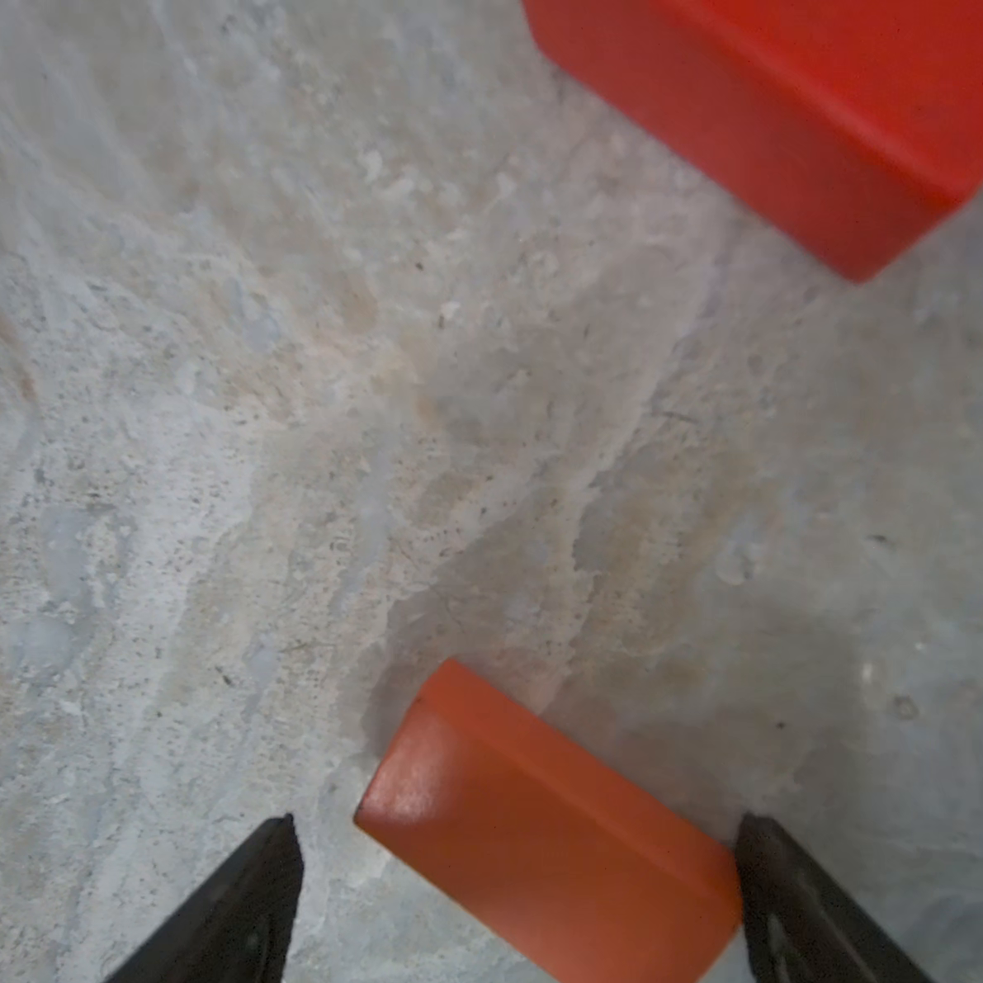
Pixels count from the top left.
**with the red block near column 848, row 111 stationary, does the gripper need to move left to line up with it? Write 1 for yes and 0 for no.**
0

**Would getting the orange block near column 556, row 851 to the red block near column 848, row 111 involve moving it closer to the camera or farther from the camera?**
closer

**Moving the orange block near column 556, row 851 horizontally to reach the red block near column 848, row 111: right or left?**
right

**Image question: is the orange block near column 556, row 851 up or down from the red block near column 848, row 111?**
down

